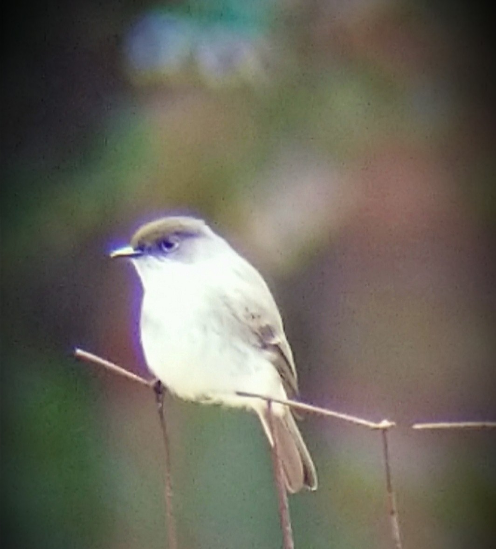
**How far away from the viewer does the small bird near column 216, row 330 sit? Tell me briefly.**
That's 28.8 inches.

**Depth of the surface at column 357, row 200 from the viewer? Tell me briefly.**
It's about 29.1 inches away.

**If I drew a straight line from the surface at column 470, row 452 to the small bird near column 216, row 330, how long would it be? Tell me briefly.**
~4.8 inches

